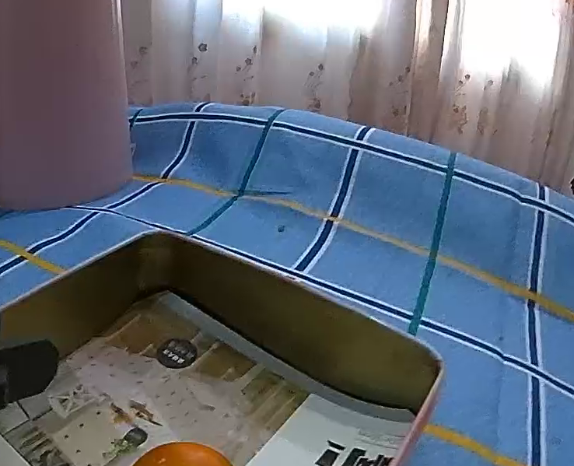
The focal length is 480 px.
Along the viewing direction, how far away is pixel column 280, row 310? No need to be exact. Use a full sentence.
Pixel column 280, row 310 lies at roughly 20 cm from the camera.

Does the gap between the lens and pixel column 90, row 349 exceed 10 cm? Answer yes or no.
yes

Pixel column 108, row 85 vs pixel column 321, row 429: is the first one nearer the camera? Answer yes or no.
no

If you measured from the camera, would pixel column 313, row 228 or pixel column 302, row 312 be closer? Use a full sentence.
Between pixel column 313, row 228 and pixel column 302, row 312, the one that comes first in depth is pixel column 302, row 312.

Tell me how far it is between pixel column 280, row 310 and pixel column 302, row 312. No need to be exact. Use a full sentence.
Measured in 3D, the distance from pixel column 280, row 310 to pixel column 302, row 312 is 1 cm.

